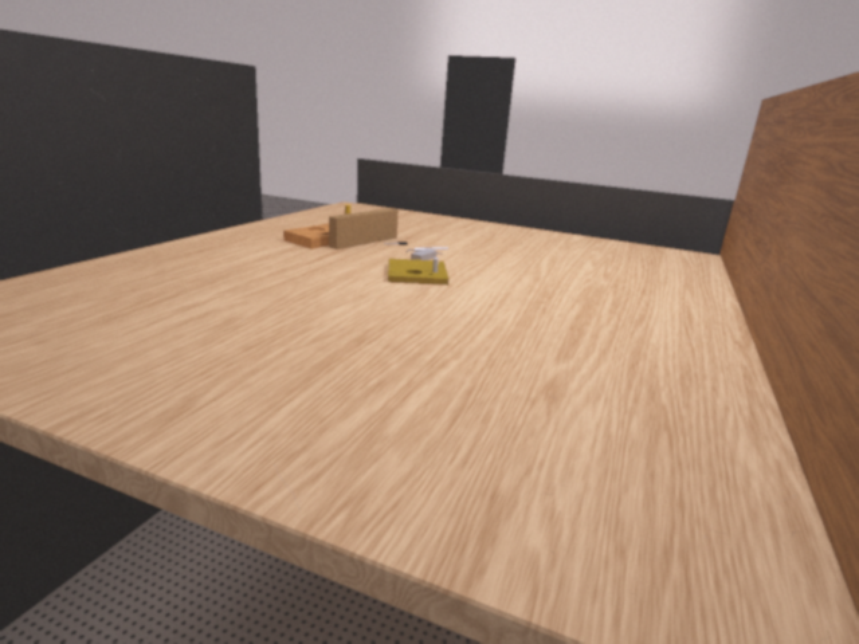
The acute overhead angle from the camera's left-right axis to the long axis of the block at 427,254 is 57 deg.
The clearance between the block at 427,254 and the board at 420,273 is 1.0 in.
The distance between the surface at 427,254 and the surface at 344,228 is 6.7 in.
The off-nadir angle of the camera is 69 deg.
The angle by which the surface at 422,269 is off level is 2 deg.
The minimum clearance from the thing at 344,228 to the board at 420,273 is 5.1 in.
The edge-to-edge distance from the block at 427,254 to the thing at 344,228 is 5.0 in.
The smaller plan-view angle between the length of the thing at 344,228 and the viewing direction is 38 deg.
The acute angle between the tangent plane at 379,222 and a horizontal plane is 90 deg.
